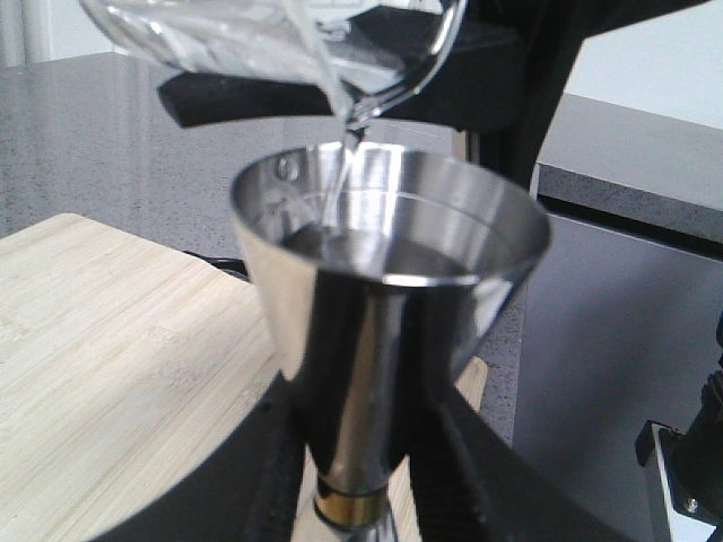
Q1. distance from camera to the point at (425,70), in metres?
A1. roughly 0.109m

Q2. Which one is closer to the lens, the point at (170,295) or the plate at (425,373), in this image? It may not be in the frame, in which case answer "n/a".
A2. n/a

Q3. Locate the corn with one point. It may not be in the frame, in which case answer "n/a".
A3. n/a

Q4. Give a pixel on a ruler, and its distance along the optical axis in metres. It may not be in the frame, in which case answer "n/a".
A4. n/a

